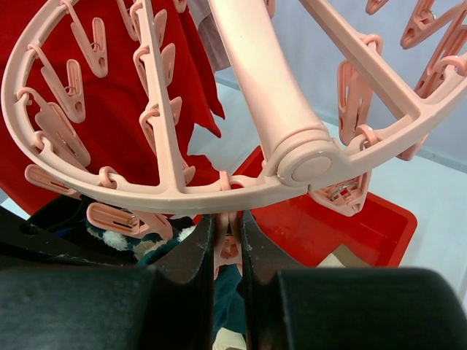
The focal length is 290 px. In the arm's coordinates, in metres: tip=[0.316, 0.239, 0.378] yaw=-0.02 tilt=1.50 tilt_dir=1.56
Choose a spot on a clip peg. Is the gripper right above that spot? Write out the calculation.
Clip peg: at (230, 252)
Where the gripper would land: (228, 215)
Offset right in the picture ≈ 0.000 m
Offset up in the picture ≈ -0.018 m
Picture right, in the arm's axes = (cos(yaw), sin(yaw)) = (cos(-0.02), sin(-0.02)) = (1.000, -0.020)
Picture up, in the arm's axes = (-sin(yaw), cos(yaw)) = (0.020, 1.000)
Move = offset right × picture right + offset up × picture up = 0.000 × (1.000, -0.020) + (-0.018) × (0.020, 1.000) = (0.000, -0.018) m
Target = tip + move = (0.316, 0.239) + (0.000, -0.018) = (0.316, 0.221) m
Distance to move = √(0.000² + (-0.018)²) = 0.018 m
Lined up (within 0.02 m)? 0.018 < 0.02, so yes
